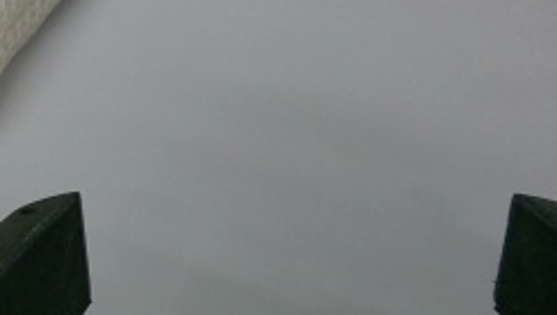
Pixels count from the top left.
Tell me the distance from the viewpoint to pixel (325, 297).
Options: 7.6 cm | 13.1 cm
13.1 cm
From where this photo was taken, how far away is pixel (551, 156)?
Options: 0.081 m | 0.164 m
0.164 m
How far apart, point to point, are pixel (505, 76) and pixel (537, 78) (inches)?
0.5 in
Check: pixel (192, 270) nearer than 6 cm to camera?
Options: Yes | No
No
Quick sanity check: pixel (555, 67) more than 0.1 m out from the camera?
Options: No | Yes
Yes
